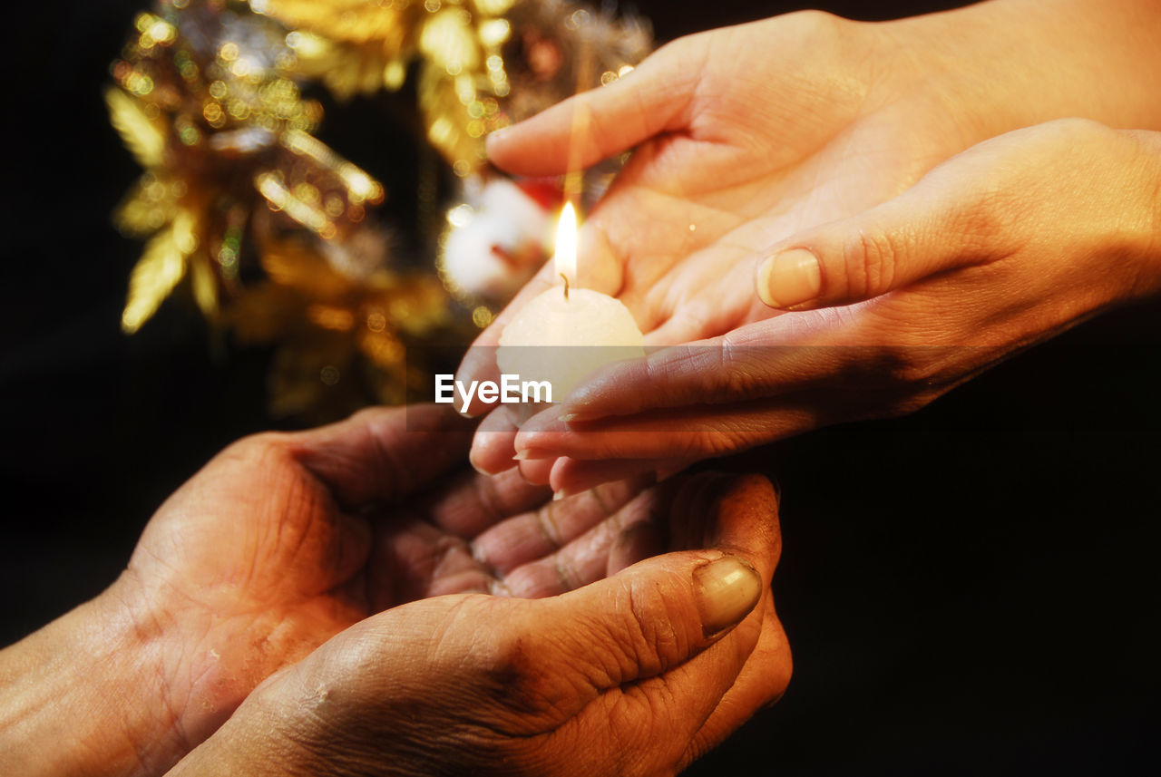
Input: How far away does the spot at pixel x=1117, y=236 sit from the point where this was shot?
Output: 24.7cm
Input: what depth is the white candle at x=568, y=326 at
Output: 24.7cm
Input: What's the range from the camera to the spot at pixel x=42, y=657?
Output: 27.1cm
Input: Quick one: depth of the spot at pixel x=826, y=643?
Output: 33.8cm
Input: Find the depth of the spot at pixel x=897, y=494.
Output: 35.0cm
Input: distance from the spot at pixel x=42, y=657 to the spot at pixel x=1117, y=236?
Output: 33.8cm
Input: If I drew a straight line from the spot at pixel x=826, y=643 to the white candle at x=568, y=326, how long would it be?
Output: 17.6cm
